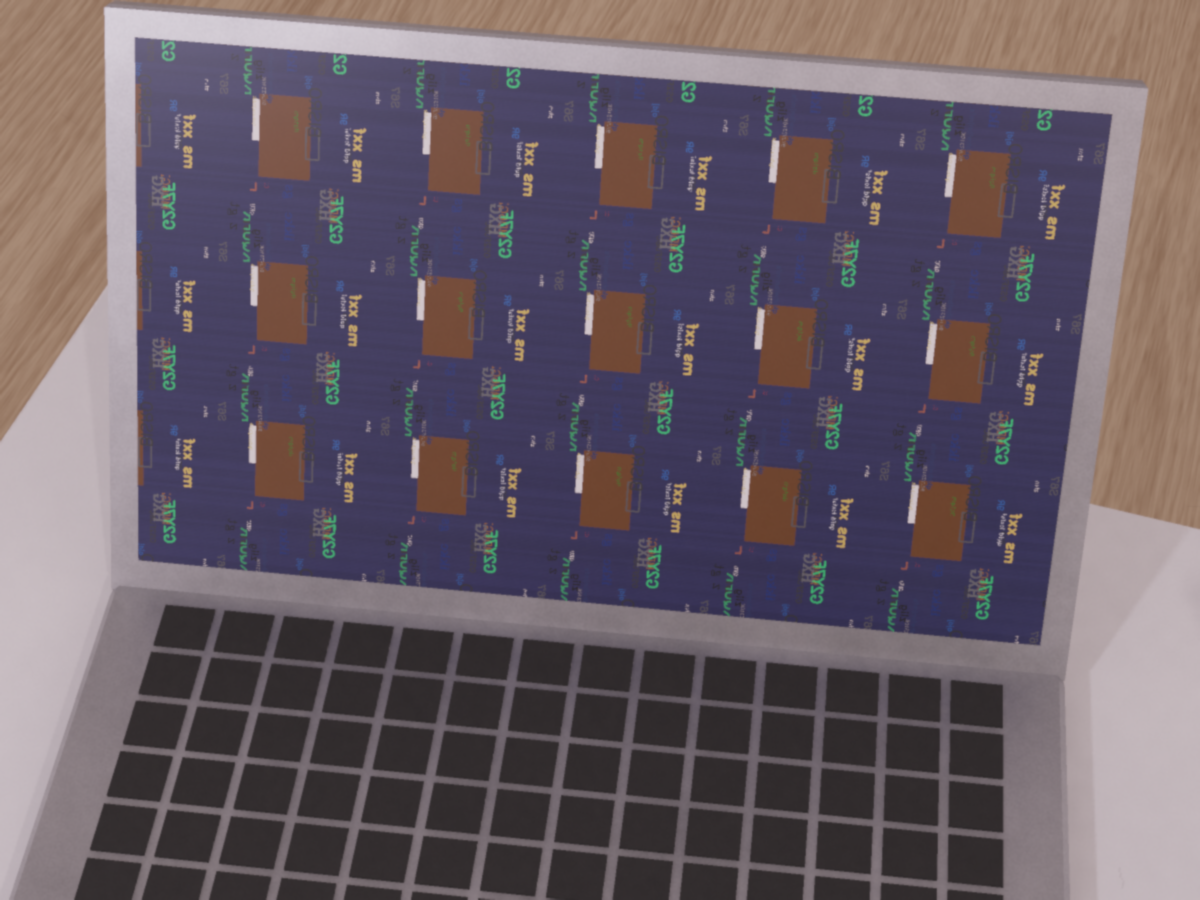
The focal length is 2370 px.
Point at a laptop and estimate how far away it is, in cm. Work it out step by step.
Location: (586, 468)
Edges: (110, 453), (1085, 529)
Span in the image = √((1085 − 110)² + (529 − 453)²) = 978 px
Actual span ≈ 30.1 cm
Depth = focal length × actual span / span in the image = 2370 × 30.1 / 978 = 72.9 cm
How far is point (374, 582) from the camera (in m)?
0.745
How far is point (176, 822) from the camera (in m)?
0.692
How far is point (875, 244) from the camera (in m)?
0.693
